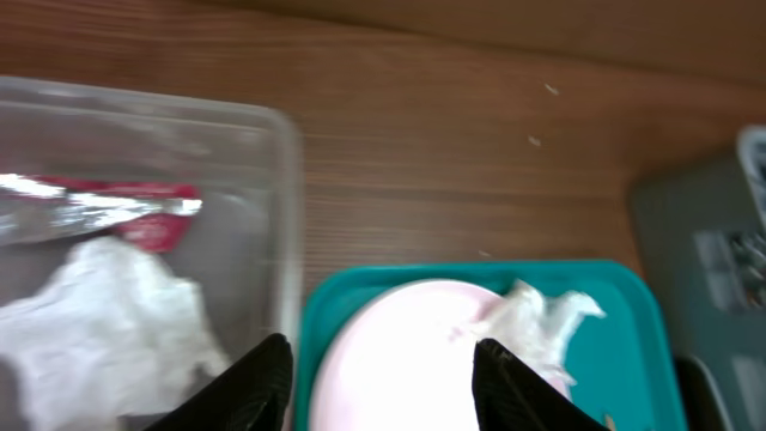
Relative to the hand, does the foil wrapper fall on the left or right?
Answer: It's left for the foil wrapper.
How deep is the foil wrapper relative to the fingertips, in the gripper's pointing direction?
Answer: 5.6 inches in the pointing direction.
